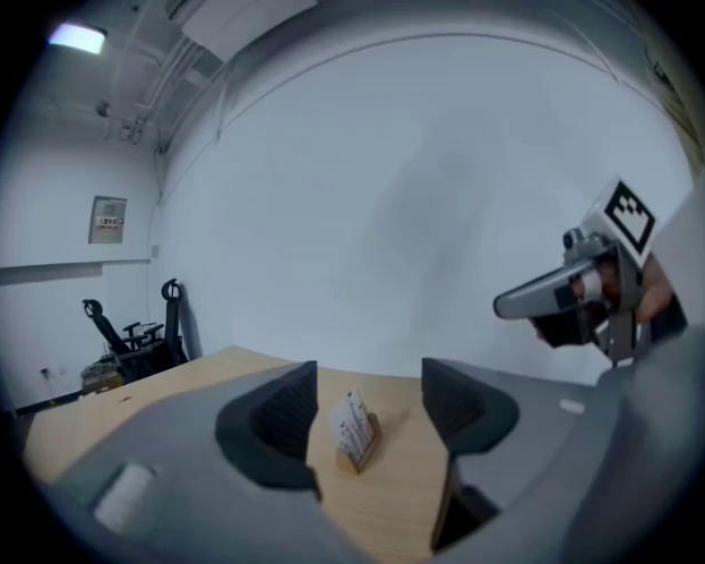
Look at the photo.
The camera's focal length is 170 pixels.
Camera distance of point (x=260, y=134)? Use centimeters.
61.7 centimetres
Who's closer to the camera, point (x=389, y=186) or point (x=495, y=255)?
Point (x=495, y=255)
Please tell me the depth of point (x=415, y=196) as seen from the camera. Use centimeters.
40.8 centimetres
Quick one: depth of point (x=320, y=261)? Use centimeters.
53.1 centimetres
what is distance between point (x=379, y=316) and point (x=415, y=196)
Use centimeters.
34.4 centimetres
